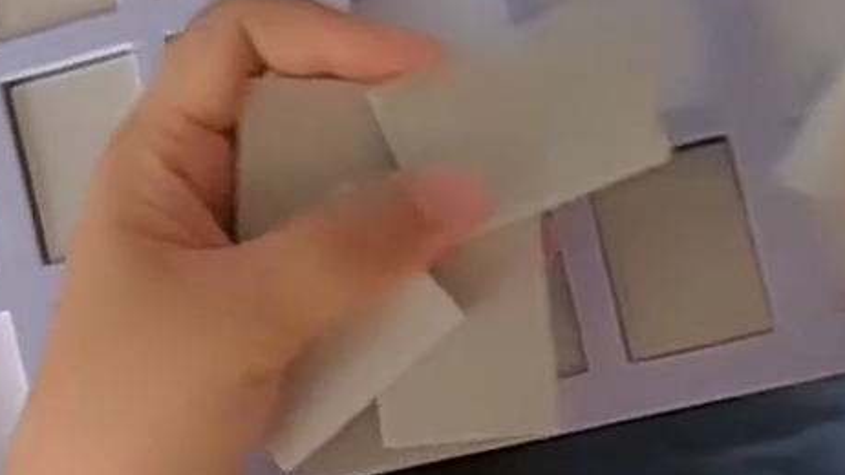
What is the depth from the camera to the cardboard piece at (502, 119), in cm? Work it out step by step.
Opposite edges: (395, 164), (651, 54)
True size parallel to the image plane ≈ 5.9 cm
Apparent size = √((651 - 395)² + (164 - 54)²) = 279 px
Focal length ≈ 1190 px
Depth = focal length × true size / apparent size = 1190 × 5.9 / 279 = 25.2 cm
